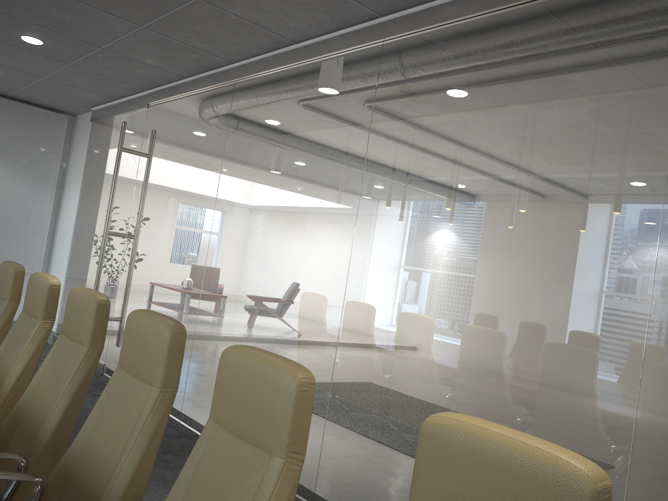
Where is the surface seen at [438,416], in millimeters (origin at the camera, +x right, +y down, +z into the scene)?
(241, 383, 1391)

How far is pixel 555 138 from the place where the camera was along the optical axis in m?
3.14

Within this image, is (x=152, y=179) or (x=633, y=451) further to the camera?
(x=152, y=179)

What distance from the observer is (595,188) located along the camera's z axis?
116 inches

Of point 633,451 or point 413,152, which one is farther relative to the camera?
point 413,152

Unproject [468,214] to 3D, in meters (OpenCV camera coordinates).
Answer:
(0.78, -0.21, 3.50)

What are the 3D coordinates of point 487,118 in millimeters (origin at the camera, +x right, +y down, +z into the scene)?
(889, -765, 3486)

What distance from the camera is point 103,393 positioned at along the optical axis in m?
2.54

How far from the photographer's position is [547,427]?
2.96m

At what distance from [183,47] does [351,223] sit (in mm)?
2583

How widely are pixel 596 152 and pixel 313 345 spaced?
7.61ft

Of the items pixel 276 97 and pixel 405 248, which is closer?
pixel 405 248

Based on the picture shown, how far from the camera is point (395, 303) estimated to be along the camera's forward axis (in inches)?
150

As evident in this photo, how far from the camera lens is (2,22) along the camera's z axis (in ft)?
18.3

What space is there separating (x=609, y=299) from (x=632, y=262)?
0.20 m

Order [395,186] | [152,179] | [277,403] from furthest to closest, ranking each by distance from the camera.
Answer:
[152,179] > [395,186] > [277,403]

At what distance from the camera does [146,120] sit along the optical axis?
729cm

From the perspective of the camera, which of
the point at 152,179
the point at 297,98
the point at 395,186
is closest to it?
the point at 395,186

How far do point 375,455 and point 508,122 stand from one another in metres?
2.16

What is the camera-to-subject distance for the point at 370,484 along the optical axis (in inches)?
149

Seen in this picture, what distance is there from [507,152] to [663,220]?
3.05 feet

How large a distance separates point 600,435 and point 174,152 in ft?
17.0

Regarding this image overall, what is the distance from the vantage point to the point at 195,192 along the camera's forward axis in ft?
19.9
